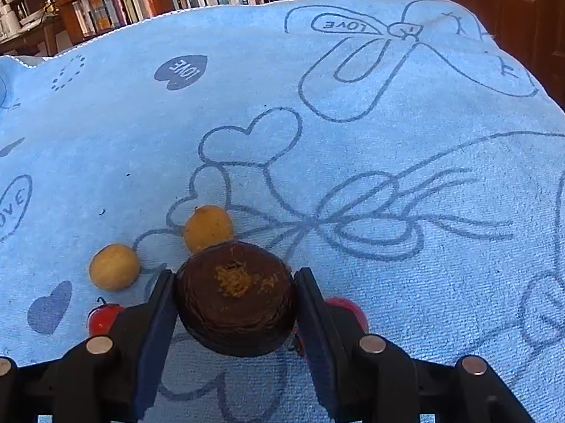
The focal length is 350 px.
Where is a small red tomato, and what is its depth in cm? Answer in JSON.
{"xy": [101, 317], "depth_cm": 14.3}
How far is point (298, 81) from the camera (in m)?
0.291
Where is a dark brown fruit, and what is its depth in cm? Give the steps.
Location: (234, 289)
Edge pixels: (178, 307), (293, 291)
Size in pixels = sqrt((293 - 178)^2 + (307 - 291)^2) = 116 px
Actual size ≈ 3.8 cm
Depth = focal length * actual size / size in pixels = 350 * 3.8 / 116 = 11.5 cm
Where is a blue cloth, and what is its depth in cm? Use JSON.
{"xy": [367, 138], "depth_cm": 22.3}
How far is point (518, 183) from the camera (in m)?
0.164
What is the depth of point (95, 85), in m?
0.398
